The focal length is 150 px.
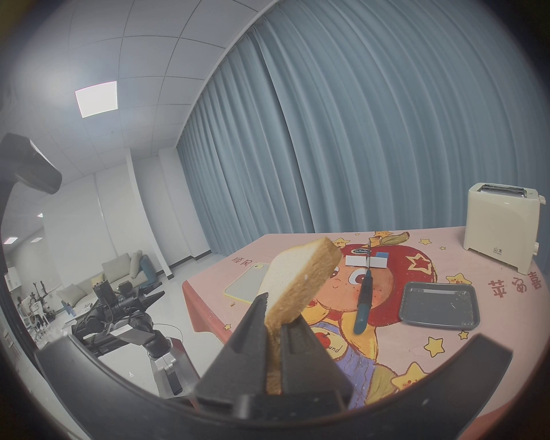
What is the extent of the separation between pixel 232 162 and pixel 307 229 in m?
1.265

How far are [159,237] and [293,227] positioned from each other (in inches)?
132.52

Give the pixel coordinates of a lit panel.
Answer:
(96, 99)

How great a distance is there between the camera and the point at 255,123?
1.319m

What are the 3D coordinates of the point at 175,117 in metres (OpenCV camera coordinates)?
(-1.835, -1.894, 2.074)

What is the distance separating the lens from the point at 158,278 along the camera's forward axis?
8.876ft

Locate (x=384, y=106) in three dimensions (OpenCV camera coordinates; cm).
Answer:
(65.5, -68.3, 62.3)

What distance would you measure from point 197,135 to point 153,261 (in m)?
2.911

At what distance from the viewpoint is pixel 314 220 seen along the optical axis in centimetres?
121.5

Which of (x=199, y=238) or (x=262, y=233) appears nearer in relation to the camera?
(x=262, y=233)

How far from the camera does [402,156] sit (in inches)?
26.43

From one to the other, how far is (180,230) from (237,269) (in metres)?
3.558

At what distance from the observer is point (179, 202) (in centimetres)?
324.8

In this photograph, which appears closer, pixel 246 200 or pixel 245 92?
pixel 245 92

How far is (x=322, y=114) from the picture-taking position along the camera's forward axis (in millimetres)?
932

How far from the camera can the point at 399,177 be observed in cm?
72.8

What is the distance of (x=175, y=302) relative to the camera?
1718 millimetres

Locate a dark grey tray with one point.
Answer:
[440,305]

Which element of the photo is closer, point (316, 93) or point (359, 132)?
point (359, 132)
